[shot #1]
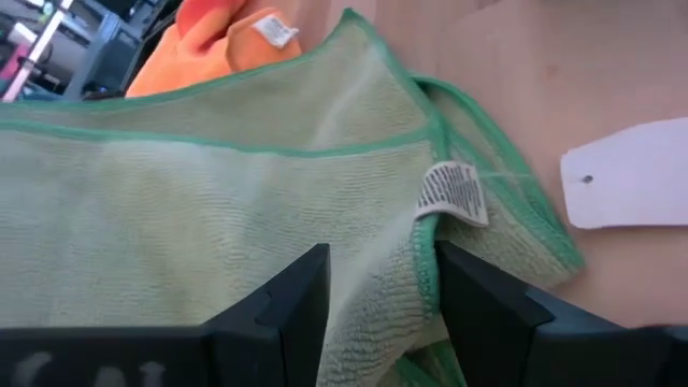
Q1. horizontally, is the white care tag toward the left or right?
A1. Right.

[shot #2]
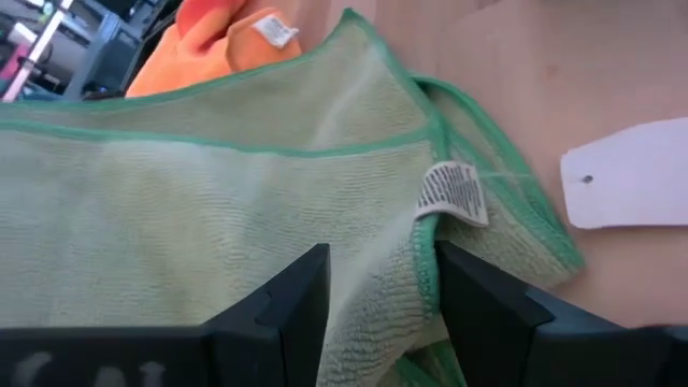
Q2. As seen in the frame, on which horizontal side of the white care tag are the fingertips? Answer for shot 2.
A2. Left.

